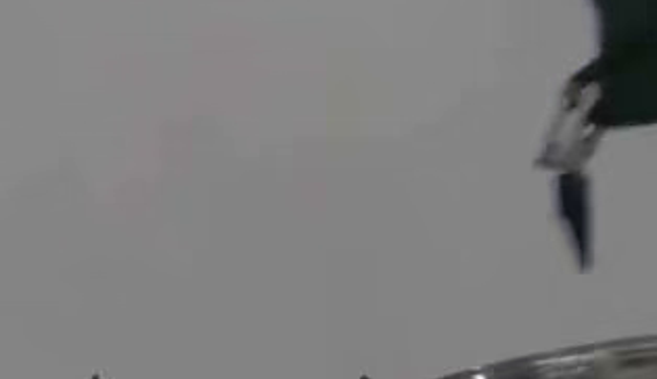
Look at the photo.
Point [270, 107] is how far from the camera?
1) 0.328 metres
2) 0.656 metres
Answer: 2
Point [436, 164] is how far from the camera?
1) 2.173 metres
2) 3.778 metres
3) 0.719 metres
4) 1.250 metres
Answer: 3
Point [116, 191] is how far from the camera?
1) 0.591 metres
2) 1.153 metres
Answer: 1
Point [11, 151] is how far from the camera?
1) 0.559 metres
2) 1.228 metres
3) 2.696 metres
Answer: 1
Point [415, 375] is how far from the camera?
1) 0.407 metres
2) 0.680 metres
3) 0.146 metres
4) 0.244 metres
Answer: 2
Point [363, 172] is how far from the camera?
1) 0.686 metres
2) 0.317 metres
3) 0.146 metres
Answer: 1
